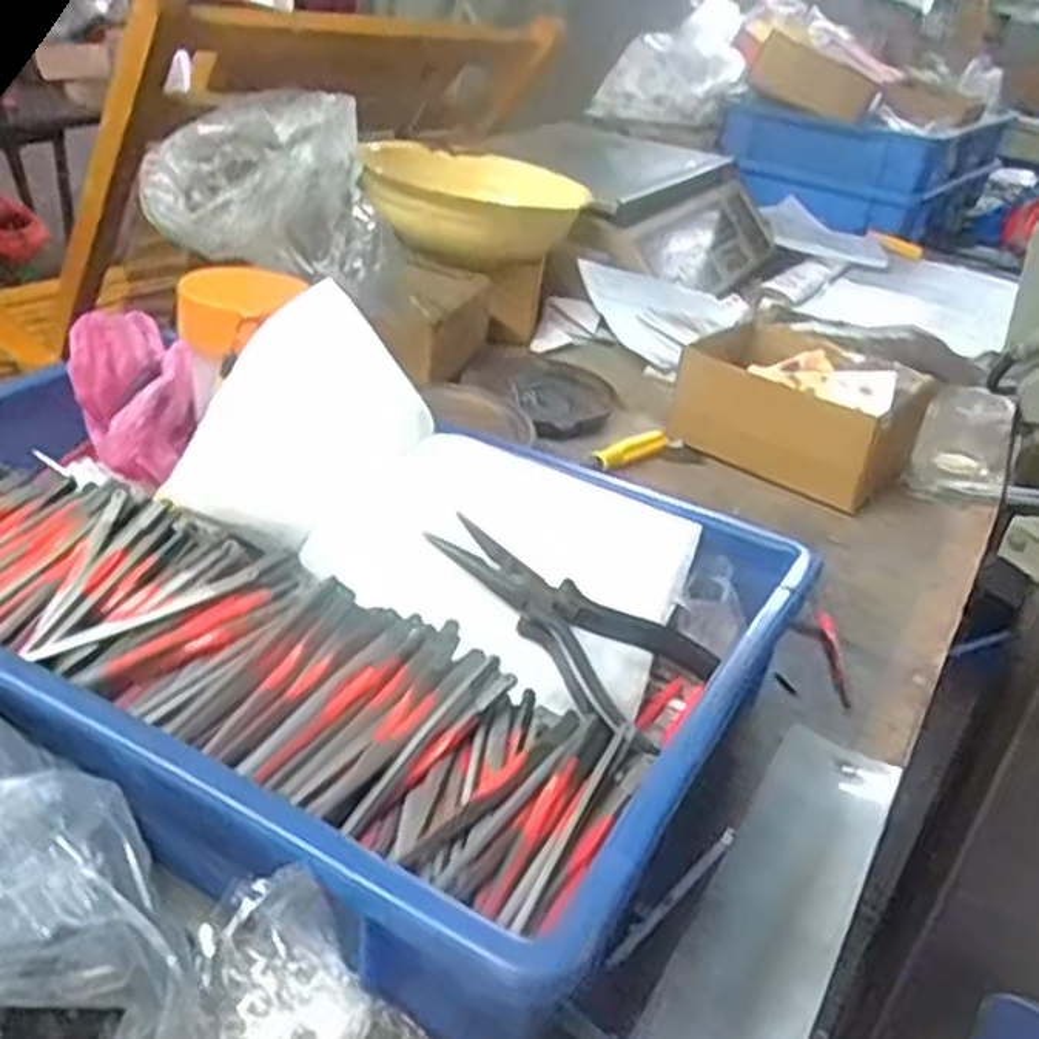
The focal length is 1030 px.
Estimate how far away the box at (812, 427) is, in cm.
73.0
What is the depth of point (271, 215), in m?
0.667
